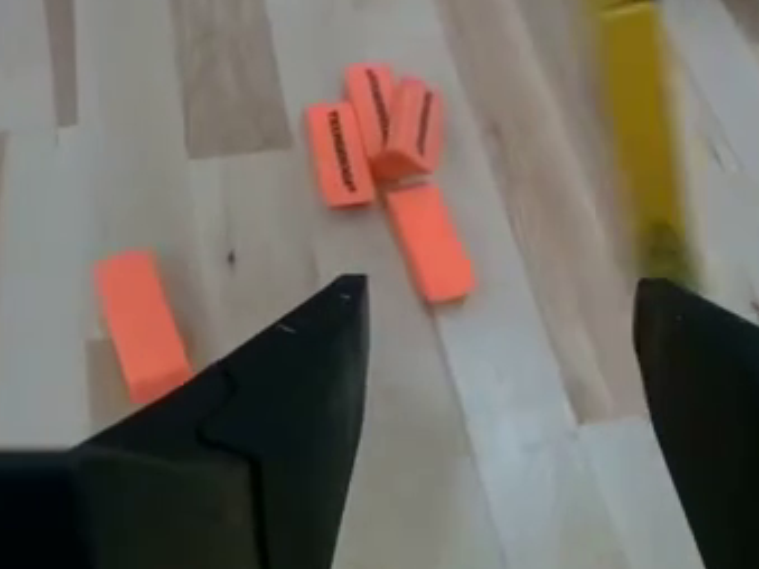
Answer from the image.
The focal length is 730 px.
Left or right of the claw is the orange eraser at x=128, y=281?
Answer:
Should be left.
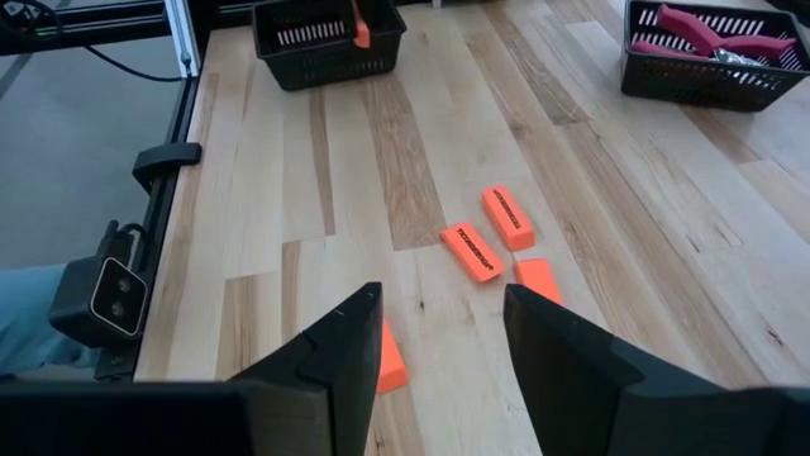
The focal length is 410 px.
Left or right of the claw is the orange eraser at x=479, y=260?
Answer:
Should be right.
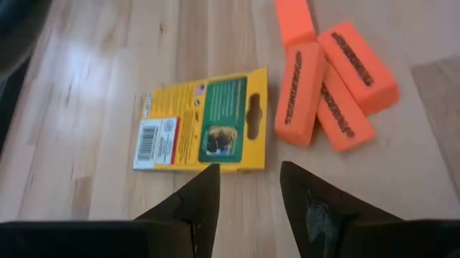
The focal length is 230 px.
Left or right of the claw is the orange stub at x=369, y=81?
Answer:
Should be right.
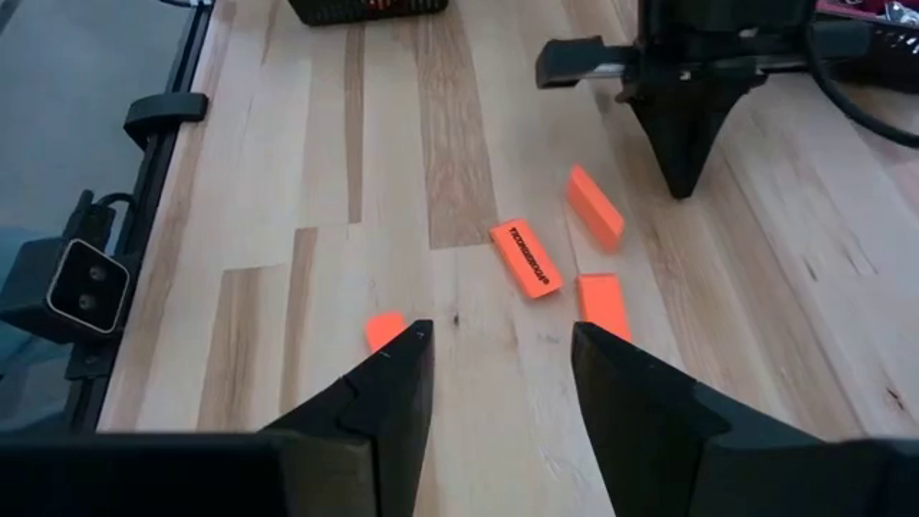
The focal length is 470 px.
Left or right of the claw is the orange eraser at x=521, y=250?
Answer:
Should be right.
